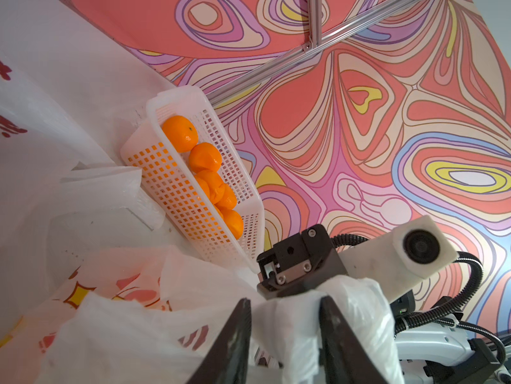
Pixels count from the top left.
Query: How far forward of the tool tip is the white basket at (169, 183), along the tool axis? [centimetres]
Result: 25.1 centimeters
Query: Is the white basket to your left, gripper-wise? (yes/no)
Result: Yes
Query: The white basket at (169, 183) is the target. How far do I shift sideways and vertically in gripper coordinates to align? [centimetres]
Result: Left by 18.6 centimeters, then down by 6.1 centimeters
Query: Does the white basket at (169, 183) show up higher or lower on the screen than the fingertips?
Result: Higher
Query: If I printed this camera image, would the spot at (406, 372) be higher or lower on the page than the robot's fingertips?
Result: Lower
